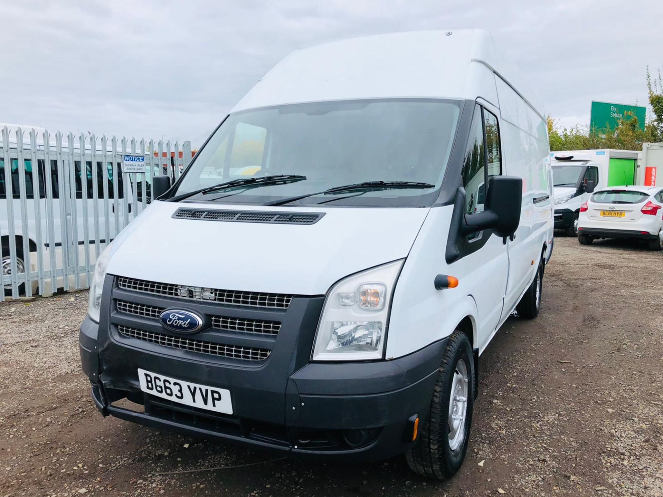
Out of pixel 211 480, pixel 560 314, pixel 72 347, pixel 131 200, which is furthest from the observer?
pixel 131 200

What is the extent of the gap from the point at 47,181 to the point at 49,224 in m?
0.57

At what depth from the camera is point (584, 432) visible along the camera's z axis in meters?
3.56

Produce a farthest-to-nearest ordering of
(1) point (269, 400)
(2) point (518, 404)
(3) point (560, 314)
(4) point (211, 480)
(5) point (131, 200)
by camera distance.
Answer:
(5) point (131, 200), (3) point (560, 314), (2) point (518, 404), (4) point (211, 480), (1) point (269, 400)

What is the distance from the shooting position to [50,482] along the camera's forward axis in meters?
2.94

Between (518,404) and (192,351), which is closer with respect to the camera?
(192,351)

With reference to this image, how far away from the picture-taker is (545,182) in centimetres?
641

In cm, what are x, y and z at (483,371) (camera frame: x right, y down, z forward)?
(132, 106, 469)

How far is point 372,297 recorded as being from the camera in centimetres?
241

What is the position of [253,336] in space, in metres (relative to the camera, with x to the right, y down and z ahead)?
(-0.35, 0.40, 2.43)

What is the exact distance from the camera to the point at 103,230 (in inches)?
315

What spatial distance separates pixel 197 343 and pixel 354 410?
0.80m

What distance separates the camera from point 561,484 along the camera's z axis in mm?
2962

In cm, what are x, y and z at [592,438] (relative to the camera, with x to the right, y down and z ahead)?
(168, 122, 348)

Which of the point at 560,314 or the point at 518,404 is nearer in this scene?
the point at 518,404

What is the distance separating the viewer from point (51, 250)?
719 centimetres

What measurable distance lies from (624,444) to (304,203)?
8.28 feet

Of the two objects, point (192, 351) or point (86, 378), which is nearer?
point (192, 351)

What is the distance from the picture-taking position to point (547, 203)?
6.59 m

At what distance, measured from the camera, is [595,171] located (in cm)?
1808

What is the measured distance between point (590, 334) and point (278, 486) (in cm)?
427

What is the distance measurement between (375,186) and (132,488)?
2096mm

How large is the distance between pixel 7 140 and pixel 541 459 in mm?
6596
